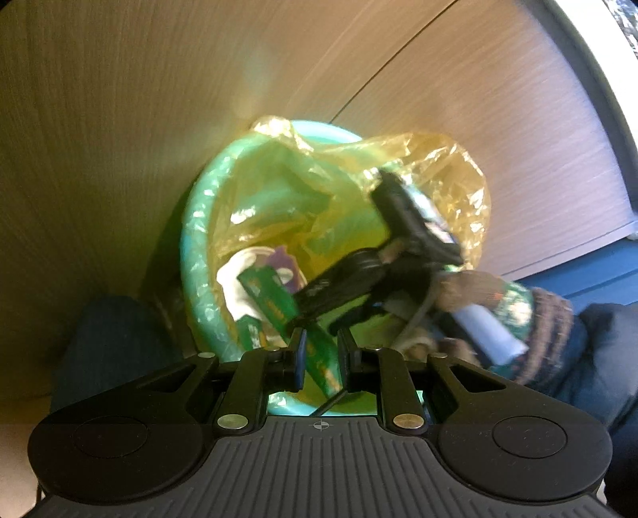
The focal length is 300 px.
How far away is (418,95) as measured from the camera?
287 millimetres

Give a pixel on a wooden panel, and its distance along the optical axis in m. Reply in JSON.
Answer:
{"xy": [159, 99], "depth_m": 0.101}

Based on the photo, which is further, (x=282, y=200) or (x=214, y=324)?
(x=282, y=200)

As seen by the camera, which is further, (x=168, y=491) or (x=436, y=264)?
(x=436, y=264)

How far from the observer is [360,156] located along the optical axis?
0.307m

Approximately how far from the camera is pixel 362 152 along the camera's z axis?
1.001 feet

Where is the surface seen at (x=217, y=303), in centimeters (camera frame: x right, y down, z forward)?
(-6.9, 2.6, 19.1)

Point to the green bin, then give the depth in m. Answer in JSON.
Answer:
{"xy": [191, 247], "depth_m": 0.194}

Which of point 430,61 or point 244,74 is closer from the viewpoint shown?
point 244,74

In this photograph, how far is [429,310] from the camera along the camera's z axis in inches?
8.46

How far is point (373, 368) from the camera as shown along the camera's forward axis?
99 mm

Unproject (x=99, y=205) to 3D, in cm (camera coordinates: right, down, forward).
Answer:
(-11.0, -2.9, 11.7)

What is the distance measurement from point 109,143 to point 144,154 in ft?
0.116

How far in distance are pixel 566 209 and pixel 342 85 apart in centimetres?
33.2

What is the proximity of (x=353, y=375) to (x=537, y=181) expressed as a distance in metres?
0.351

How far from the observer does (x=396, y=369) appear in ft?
0.278

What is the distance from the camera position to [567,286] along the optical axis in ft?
1.206

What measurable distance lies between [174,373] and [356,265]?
0.571 feet

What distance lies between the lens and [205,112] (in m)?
0.154
